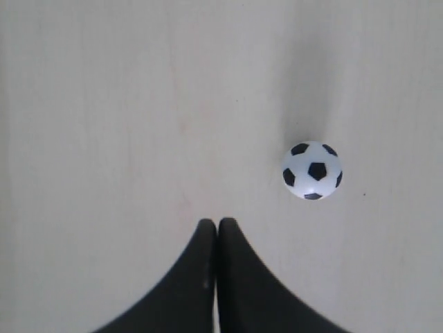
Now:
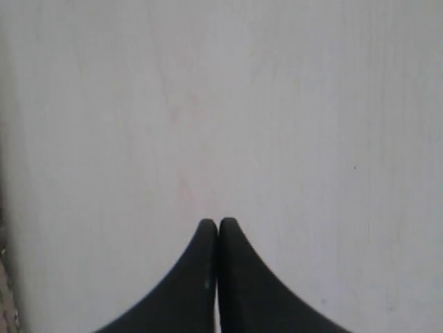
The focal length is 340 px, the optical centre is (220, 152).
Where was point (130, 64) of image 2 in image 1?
[138, 68]
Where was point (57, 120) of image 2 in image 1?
[48, 123]
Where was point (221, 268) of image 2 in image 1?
on the gripper
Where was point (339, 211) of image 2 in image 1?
[347, 238]
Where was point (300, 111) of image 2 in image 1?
[315, 131]
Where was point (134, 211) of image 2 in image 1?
[128, 229]
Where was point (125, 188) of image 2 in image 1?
[120, 203]
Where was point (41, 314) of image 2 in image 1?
out of view
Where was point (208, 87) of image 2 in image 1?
[221, 99]
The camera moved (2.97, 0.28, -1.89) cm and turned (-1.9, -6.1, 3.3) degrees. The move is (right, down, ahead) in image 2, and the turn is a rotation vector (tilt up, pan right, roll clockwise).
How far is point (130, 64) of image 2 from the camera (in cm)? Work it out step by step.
Same point in image 1: (138, 68)
Lens distortion: small
Without the rotation = (138, 68) rotated by (1.9, 6.1, -3.3) degrees = (170, 62)
Disparity in x = 170 - 130 = 40 px
Pixels from centre = 170 - 220 = -50 px
Depth = (focal length * move right - pixels from centre * move ahead) / disparity = (340 * 2.97 - (-50) * (-1.89)) / 40 = (1009.8 - 94.5) / 40 = 915.3 / 40 = 22.9 cm
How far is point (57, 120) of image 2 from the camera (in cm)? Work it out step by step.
Same point in image 1: (48, 123)
Lens distortion: small
Without the rotation = (48, 123) rotated by (1.9, 6.1, -3.3) degrees = (89, 122)
Disparity in x = 89 - 57 = 32 px
Pixels from centre = 89 - 220 = -131 px
Depth = (focal length * move right - pixels from centre * move ahead) / disparity = (340 * 2.97 - (-131) * (-1.89)) / 32 = (1009.8 - 247.59) / 32 = 762.21 / 32 = 23.8 cm
